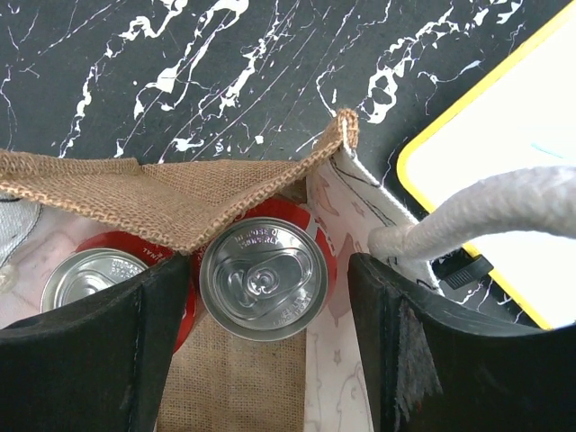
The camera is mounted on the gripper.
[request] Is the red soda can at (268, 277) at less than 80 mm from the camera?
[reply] no
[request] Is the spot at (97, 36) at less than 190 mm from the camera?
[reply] no
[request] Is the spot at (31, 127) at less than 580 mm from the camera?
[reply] yes
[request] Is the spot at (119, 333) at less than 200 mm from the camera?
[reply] yes
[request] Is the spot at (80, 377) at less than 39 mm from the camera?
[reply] no
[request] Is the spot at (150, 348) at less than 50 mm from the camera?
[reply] no
